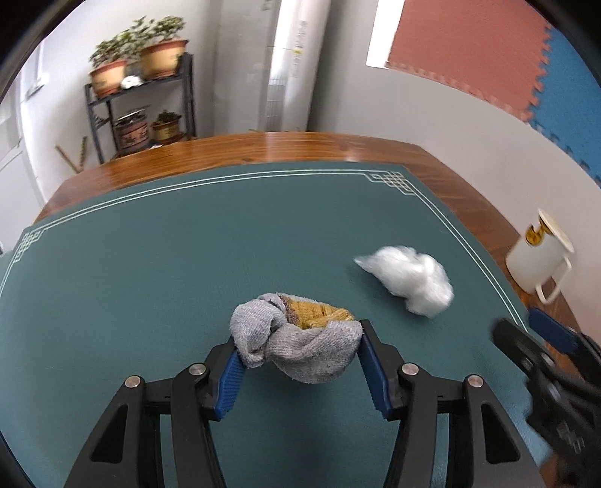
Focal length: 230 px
Which has more distance from the camera: the rough grey terry cloth at pixel (301, 349) or the green mat at pixel (150, 263)? Answer in a sentence.
The green mat is further.

From this vantage point, how far off is the point at (368, 114)? I need it in inches. Answer in a sentence.
The point at (368, 114) sits about 30 inches away.

Farther one, the point at (265, 87) or the point at (120, 284)? Tell me briefly.
The point at (265, 87).

For my depth test, please say which of the point at (270, 202) and the point at (393, 313) is the farther object. Answer in a sentence.
The point at (270, 202) lies farther out.

Tell me the distance between the camera and the point at (302, 162). I need it in inches. Tell me briefly.
Close to 13 inches.

What is the distance between the camera and the point at (347, 225)? I need it in inches. Answer in a sentence.
It's roughly 10 inches from the lens.

The green mat at pixel (150, 263) from the rough grey terry cloth at pixel (301, 349), distance? I need it in inches. Tell me briefly.
roughly 7 inches

